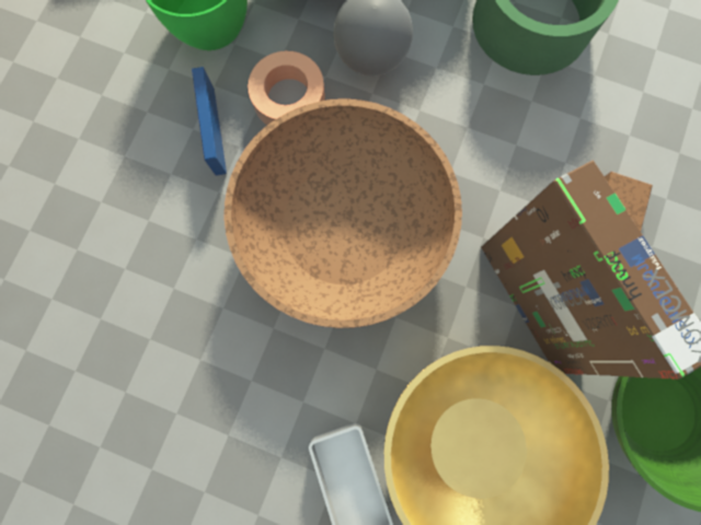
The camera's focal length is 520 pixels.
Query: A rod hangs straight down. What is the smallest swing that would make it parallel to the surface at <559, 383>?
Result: 13 deg
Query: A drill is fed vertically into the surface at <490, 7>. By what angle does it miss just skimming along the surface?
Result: 0 deg
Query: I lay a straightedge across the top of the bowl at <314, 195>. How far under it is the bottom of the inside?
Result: 0.040 m
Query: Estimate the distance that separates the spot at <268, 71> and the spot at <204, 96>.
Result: 0.051 m
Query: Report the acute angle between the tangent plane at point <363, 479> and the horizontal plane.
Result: 0 deg
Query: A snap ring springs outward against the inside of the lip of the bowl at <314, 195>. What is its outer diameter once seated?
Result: 0.143 m
